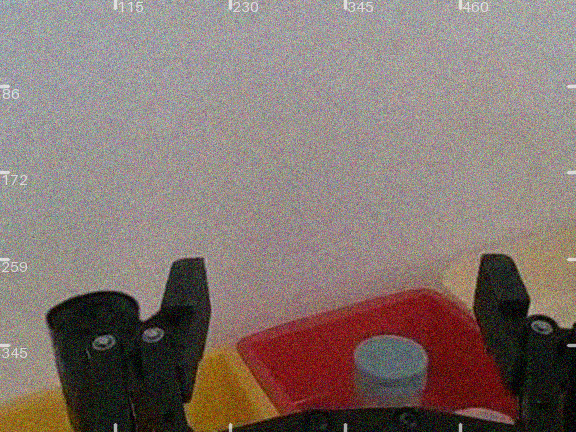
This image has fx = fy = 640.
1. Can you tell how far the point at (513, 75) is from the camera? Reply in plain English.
The point at (513, 75) lies at roughly 22.3 inches from the camera.
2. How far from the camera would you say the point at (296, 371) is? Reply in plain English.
The scene depth at the point at (296, 371) is 20.8 inches.
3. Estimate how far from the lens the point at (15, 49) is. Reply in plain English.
In this image, the depth of the point at (15, 49) is roughly 15.6 inches.
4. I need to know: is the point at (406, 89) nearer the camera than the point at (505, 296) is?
No.
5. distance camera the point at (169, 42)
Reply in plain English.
The scene depth at the point at (169, 42) is 17.1 inches.
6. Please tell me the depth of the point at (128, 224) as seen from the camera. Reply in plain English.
From where the picture was taken, the point at (128, 224) is about 18.3 inches away.
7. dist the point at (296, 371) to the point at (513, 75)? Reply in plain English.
The point at (296, 371) and the point at (513, 75) are 12.9 inches apart.
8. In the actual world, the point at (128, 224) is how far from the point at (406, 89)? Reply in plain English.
The vector from the point at (128, 224) to the point at (406, 89) has a length of 9.8 inches.
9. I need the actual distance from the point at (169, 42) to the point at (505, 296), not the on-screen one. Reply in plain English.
The estimated distance from the point at (505, 296) to the point at (169, 42) is 13.2 inches.
